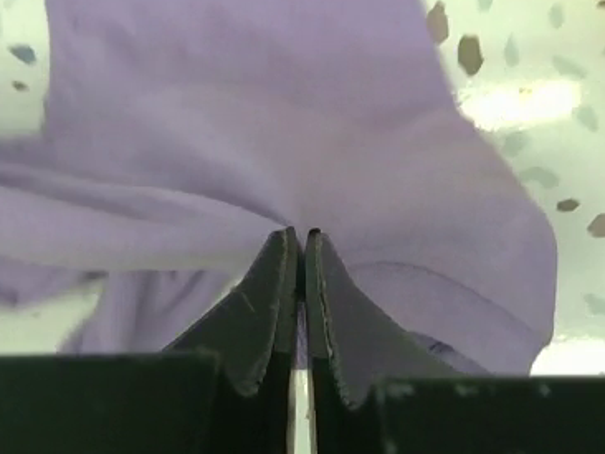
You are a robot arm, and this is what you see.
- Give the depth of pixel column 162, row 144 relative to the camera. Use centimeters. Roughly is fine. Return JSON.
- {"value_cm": 33}
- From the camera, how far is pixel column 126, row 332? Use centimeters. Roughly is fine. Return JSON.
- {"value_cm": 34}
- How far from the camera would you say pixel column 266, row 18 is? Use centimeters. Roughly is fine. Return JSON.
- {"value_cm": 33}
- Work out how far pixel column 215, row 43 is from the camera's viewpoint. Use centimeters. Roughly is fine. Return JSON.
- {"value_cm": 33}
